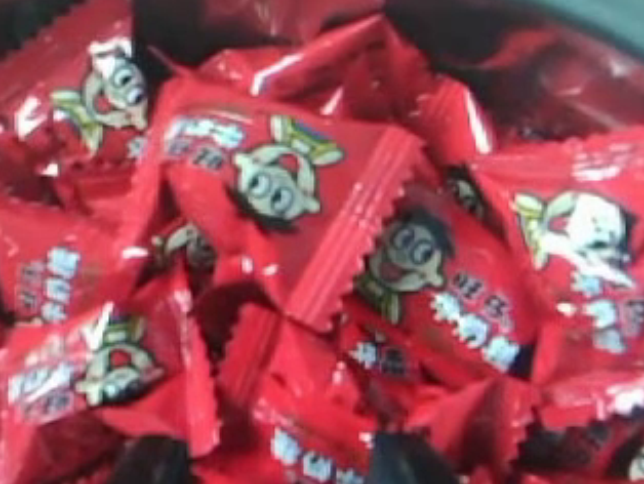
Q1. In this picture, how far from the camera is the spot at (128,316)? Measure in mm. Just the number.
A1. 143

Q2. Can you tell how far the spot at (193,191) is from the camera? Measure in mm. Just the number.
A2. 134

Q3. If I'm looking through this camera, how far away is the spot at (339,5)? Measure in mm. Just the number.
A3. 151

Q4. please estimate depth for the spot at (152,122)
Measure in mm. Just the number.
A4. 153

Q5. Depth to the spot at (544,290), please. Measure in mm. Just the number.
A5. 139

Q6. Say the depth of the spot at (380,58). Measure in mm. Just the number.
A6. 152

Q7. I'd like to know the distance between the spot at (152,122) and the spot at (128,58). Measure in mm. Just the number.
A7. 11

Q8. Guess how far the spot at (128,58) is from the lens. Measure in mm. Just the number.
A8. 155

